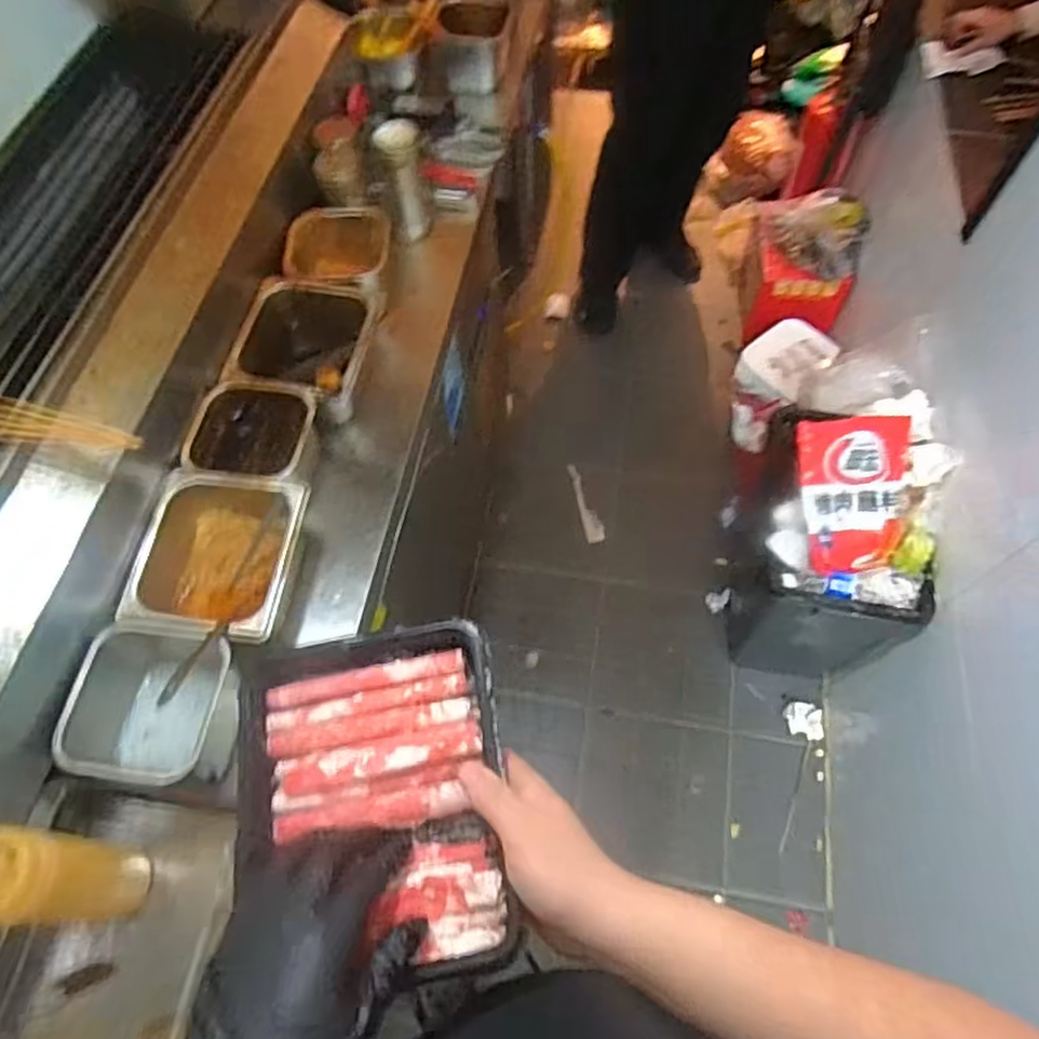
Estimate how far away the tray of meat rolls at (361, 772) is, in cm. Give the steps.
Edge pixels: (417, 627), (415, 982)
Physical size ≈ 23.1 cm
Size in pixels = sqrt((417 - 415)^2 + (982 - 627)^2) = 355 px
Focal length ≈ 720 px
Distance from the camera = focal length * physical size / size in pixels = 720 * 23.1 / 355 = 46.9 cm
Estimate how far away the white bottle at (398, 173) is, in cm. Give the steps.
Edge pixels: (390, 119), (424, 237)
Physical size ≈ 17.8 cm
Size in pixels = sqrt((424 - 390)^2 + (237 - 119)^2) = 123 px
Distance from the camera = focal length * physical size / size in pixels = 720 * 17.8 / 123 = 104.2 cm
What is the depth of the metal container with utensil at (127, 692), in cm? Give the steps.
Edge pixels: (166, 626), (113, 784)
Physical size ≈ 16.6 cm
Size in pixels = sqrt((166 - 113)^2 + (784 - 626)^2) = 167 px
Distance from the camera = focal length * physical size / size in pixels = 720 * 16.6 / 167 = 71.6 cm
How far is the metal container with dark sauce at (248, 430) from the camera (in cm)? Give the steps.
Edge pixels: (185, 436), (317, 436)
Physical size ≈ 15.6 cm
Size in pixels = 317 - 185 = 132 px
Distance from the camera = focal length * physical size / size in pixels = 720 * 15.6 / 132 = 85.1 cm
